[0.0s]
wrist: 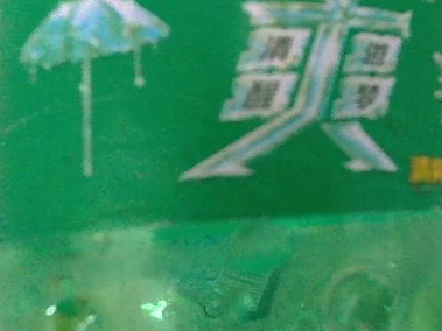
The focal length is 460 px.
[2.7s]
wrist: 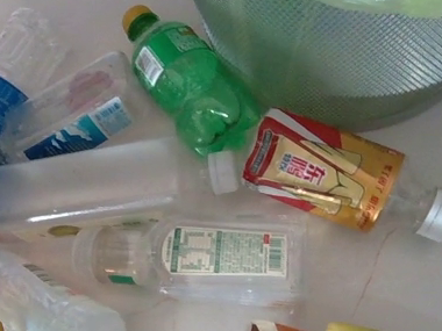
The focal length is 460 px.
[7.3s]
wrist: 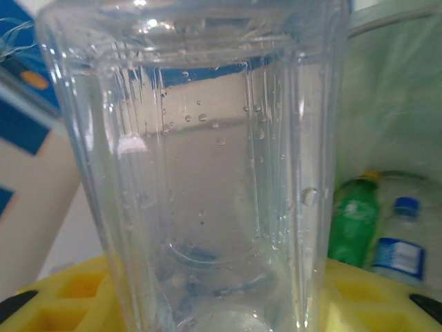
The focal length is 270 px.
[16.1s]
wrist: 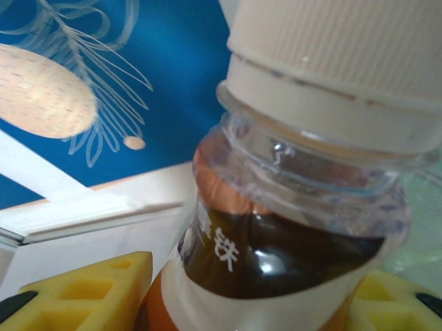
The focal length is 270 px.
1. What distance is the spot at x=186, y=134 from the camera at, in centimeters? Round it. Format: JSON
{"estimate_cm": 46}
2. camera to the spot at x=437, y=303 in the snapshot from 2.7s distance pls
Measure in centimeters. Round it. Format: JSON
{"estimate_cm": 31}
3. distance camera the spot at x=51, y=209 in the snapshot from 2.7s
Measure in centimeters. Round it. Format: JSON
{"estimate_cm": 33}
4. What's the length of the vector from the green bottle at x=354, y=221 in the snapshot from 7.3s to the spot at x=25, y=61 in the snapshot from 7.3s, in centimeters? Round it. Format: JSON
{"estimate_cm": 76}
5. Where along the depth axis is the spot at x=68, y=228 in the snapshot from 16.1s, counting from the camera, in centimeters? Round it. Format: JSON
{"estimate_cm": 75}
